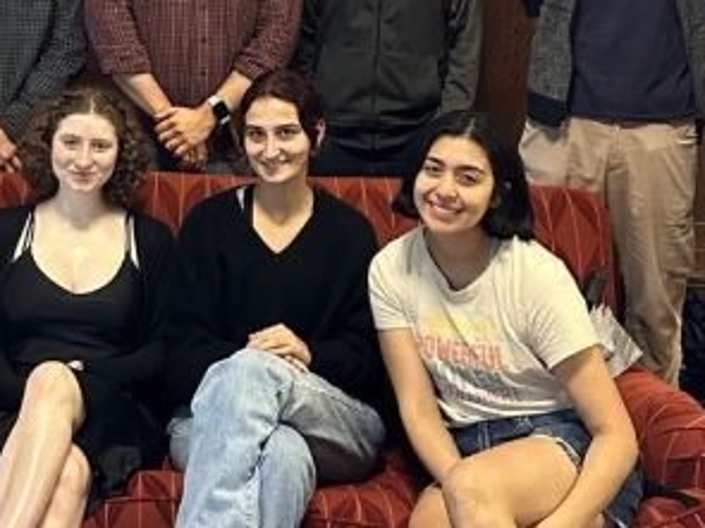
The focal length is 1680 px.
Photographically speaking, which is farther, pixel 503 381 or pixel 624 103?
pixel 624 103

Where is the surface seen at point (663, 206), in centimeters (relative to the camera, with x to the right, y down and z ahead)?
(66, -12, 364)

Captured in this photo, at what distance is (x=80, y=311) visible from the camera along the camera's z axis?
2898 mm

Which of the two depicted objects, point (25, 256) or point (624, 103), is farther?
point (624, 103)

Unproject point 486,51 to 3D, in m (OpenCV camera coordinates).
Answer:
(0.36, -0.58, 4.63)

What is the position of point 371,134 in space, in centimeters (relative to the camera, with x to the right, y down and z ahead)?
(4, -27, 356)

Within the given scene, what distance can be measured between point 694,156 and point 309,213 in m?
1.05

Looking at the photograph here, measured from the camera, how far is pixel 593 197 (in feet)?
11.1

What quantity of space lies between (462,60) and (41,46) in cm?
88

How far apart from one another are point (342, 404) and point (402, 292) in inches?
8.3

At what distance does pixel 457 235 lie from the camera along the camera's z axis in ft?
9.12

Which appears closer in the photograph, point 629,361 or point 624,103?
point 629,361

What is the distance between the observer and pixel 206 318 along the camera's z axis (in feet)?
9.59

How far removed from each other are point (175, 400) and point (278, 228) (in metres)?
0.35

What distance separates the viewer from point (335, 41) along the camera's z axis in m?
3.56

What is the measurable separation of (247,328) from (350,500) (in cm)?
38

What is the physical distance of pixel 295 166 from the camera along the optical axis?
2939 mm

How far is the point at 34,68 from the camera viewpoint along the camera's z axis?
136 inches

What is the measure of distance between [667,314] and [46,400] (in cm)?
157

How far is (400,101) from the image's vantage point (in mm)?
3545

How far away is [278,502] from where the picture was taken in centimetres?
263
